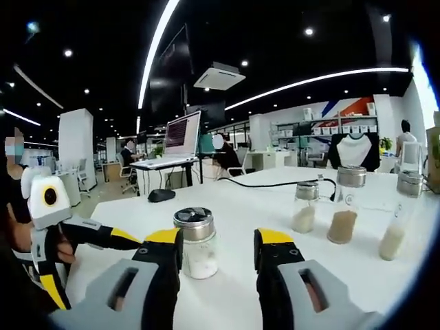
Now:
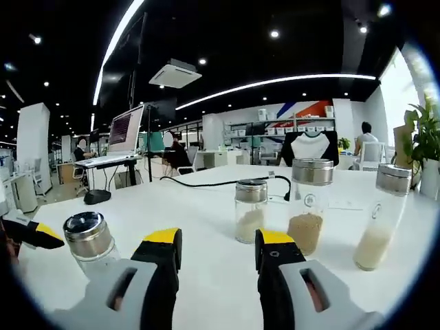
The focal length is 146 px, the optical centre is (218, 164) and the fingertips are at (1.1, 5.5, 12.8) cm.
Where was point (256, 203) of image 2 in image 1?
[310, 200]
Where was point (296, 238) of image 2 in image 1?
[335, 232]
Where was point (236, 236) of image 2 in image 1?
[293, 227]
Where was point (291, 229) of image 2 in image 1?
[333, 224]
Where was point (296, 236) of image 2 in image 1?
[336, 229]
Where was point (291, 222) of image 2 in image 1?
[334, 217]
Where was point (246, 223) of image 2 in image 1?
[302, 217]
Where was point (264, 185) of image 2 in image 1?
[316, 187]
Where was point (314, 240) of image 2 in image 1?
[350, 232]
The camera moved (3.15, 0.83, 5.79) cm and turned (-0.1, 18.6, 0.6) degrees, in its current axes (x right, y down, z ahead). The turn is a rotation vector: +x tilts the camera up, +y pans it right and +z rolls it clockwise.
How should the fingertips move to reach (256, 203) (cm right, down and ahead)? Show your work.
In image 1: (310, 200)
Lens distortion: too large to triangulate
Depth by eye ≈ 17.8 cm
Right of the camera ≈ 4.8 cm
Down from the camera ≈ 4.9 cm
From the fingertips = (right, down, depth) − fingertips = (4.8, 4.9, 17.8) − (1.1, 5.5, 12.8) = (3.7, -0.6, 5.0) cm
Between the fingers? no
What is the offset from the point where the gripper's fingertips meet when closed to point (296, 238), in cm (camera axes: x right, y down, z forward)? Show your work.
In image 1: (335, 232)
Lens distortion: too large to triangulate
Depth by eye ≈ 14.5 cm
Right of the camera ≈ 9.7 cm
Down from the camera ≈ 9.2 cm
From the fingertips = (right, down, depth) − fingertips = (9.7, 9.2, 14.5) − (1.1, 5.5, 12.8) = (8.6, 3.7, 1.7) cm
Between the fingers? no
